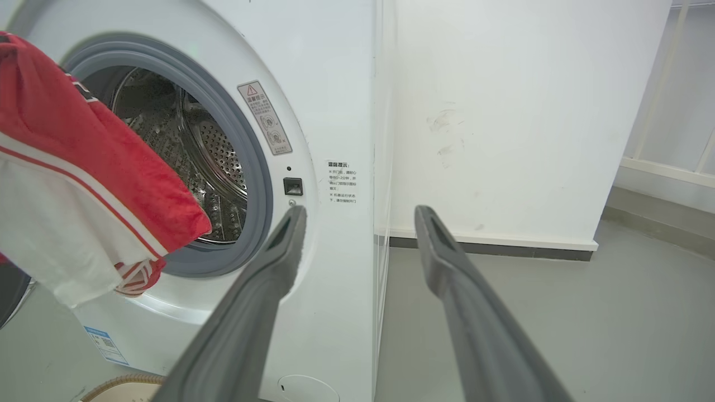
How far are the point at x=552, y=258 and the point at x=115, y=286 from each other, in cm? No need to be exact.
Answer:
114 centimeters
What's the distance to the point at x=115, y=286 from the camera position, in cm? No need to be exact.
Answer:
25 centimeters
If you measured from the camera, would the point at x=314, y=377 or the point at x=328, y=30 be closer?
Answer:
the point at x=328, y=30
is the point at x=552, y=258 more distant from the lens than the point at x=54, y=167
Answer:
yes
depth from camera for the point at x=477, y=295
I need it in cm. No need to be exact.
Answer:
7 centimeters
